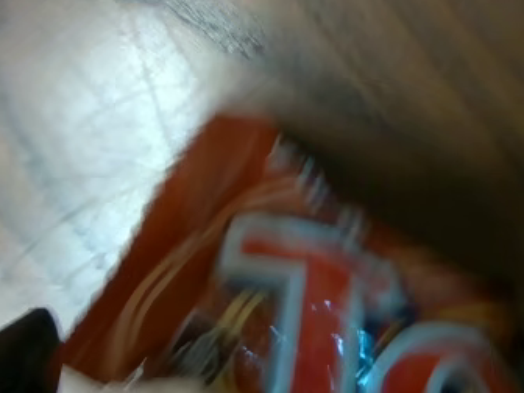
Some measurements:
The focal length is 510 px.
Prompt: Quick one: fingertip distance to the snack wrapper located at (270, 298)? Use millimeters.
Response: 19mm.

